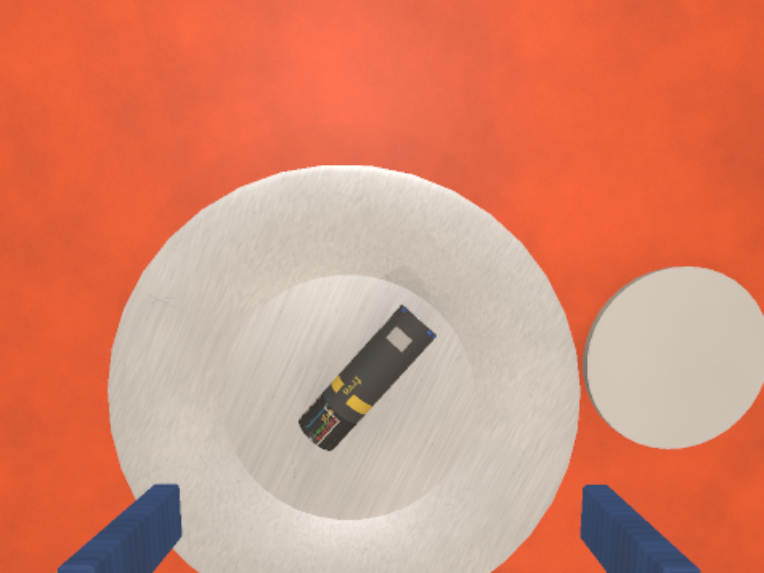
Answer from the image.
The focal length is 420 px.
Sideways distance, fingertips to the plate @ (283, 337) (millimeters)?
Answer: left: 47 mm
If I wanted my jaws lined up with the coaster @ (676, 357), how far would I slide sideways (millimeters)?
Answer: right: 141 mm
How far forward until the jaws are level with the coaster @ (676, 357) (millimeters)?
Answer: ~93 mm
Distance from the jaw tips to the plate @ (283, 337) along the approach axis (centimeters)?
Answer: ~8.8 cm
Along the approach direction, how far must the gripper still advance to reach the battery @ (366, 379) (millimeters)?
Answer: ~68 mm
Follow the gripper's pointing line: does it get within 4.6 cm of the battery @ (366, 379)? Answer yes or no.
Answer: yes
